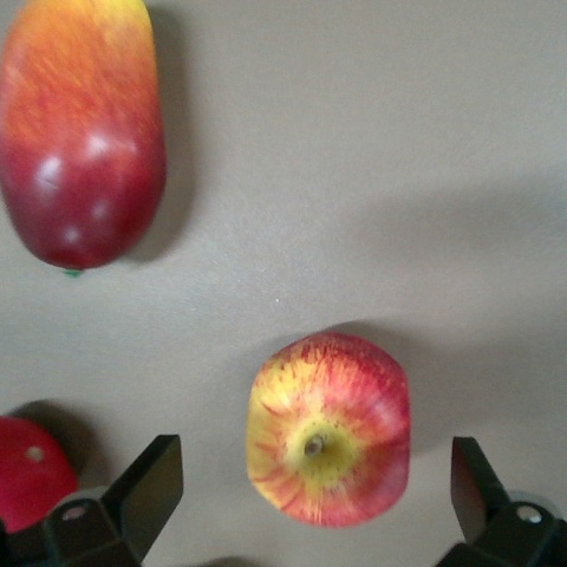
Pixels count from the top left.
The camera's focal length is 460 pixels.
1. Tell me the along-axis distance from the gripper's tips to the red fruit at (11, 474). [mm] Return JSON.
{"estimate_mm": 30}
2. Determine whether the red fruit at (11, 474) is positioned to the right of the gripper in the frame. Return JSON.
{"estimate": false}
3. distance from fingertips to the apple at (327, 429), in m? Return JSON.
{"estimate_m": 0.014}
